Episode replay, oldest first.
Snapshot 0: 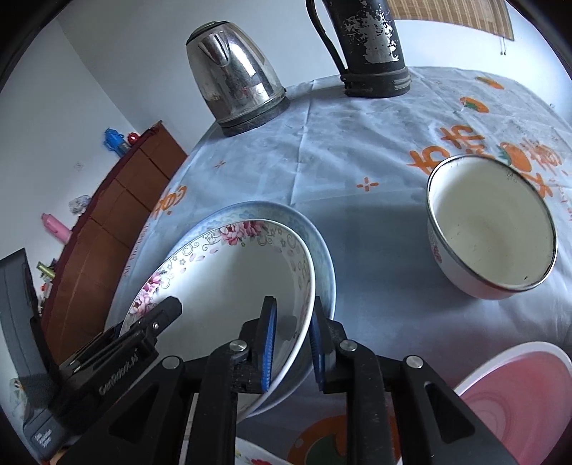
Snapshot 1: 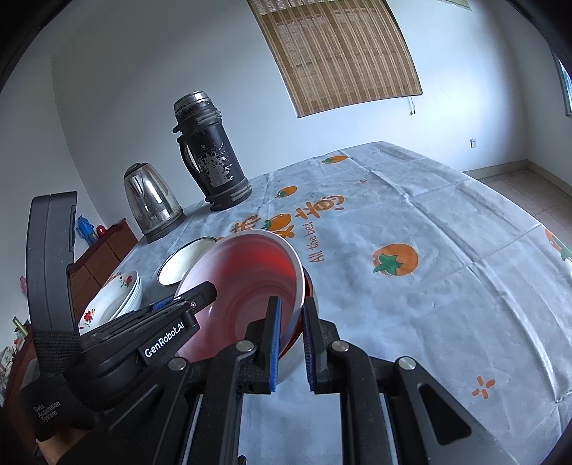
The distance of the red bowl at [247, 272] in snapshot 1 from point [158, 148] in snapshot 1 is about 82 inches.
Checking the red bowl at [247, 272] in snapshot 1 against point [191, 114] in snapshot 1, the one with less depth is the red bowl at [247, 272] in snapshot 1.
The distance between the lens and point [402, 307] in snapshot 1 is 7 inches.
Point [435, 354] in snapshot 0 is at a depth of 4 inches.
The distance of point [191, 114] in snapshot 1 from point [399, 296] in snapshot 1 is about 22 inches.
